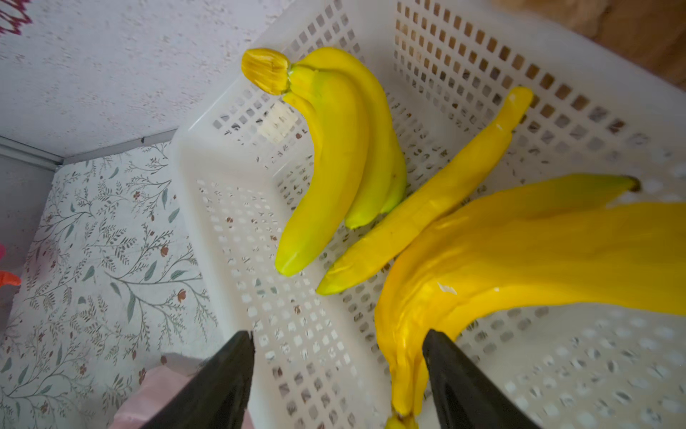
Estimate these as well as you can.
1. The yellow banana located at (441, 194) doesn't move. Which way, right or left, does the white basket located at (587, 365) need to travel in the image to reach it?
Left.
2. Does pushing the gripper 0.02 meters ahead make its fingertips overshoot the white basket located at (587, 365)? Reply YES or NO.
NO.
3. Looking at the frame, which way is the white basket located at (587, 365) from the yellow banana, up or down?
Down.
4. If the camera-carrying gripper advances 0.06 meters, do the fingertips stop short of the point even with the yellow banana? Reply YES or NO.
YES.
